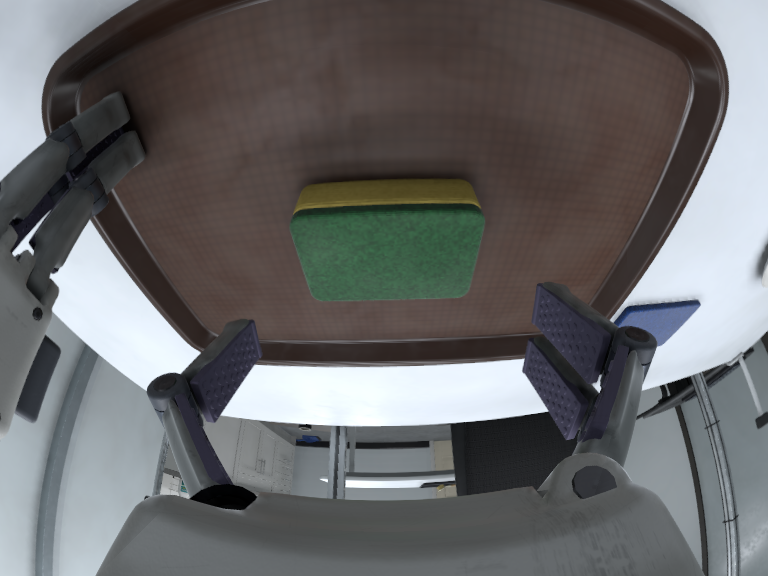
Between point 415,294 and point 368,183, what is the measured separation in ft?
0.227

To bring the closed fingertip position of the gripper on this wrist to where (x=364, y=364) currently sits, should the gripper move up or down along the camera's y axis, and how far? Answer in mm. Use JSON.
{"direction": "down", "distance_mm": 50}

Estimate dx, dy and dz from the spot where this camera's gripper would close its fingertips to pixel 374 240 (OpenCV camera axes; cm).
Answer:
(-0.9, -4.3, 2.0)

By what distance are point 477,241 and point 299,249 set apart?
90 millimetres

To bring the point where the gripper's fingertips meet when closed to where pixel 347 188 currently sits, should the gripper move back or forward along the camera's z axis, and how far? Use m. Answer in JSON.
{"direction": "forward", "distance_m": 0.023}

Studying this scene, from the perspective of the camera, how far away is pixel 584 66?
100mm

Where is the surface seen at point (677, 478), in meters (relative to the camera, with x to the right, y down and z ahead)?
(2.084, 1.353, 1.180)

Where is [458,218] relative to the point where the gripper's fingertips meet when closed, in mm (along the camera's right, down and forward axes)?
(30, -52, 10)

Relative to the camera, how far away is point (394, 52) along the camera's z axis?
107 millimetres

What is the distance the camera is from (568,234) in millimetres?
184

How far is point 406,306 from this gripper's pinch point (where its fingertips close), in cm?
11.6

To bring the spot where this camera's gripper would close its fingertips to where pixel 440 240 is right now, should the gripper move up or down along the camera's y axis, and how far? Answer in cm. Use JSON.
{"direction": "up", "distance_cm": 4.3}

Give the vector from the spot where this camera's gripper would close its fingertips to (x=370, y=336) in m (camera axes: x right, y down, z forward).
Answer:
(-0.016, 0.024, 0.149)

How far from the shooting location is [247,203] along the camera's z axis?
16.7cm

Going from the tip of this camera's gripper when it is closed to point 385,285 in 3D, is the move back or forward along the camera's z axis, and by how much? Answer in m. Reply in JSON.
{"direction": "forward", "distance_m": 0.046}

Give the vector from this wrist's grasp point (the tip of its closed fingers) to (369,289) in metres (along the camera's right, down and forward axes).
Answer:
(-0.013, -0.019, 0.049)

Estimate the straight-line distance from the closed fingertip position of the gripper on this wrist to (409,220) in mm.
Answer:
53

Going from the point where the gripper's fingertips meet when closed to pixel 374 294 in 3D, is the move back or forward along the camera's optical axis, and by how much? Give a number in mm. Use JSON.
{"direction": "forward", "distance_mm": 52}

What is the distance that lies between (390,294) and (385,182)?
0.064m

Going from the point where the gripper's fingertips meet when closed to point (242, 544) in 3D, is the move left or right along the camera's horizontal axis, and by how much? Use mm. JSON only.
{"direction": "left", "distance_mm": 21}
